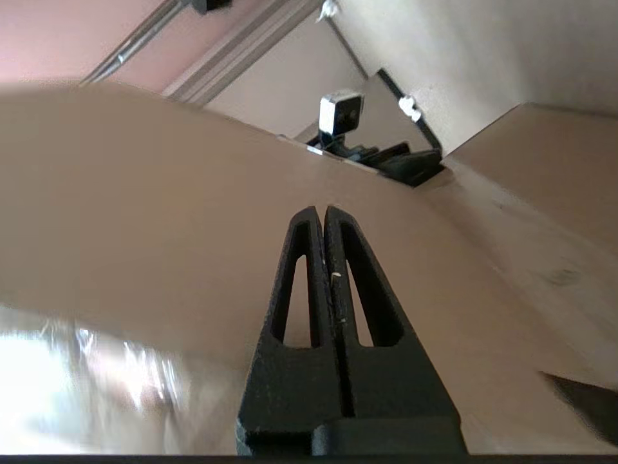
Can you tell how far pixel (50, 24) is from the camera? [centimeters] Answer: 93.7 centimeters
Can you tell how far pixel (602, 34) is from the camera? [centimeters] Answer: 24.6 centimeters
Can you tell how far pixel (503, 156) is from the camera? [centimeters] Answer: 33.2 centimeters
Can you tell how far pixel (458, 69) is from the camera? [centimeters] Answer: 48.6 centimeters
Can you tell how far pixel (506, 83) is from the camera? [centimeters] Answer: 39.6 centimeters
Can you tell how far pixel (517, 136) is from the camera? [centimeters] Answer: 34.3 centimeters
